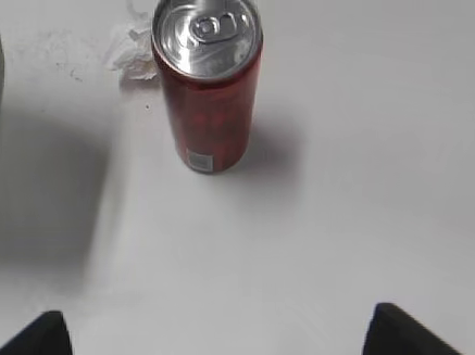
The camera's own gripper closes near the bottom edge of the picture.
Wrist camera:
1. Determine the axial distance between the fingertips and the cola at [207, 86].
Around 170 mm to go.
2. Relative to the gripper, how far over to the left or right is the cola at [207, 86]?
I'd say 3 mm left.
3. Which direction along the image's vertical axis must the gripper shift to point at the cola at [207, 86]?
The gripper should go up.
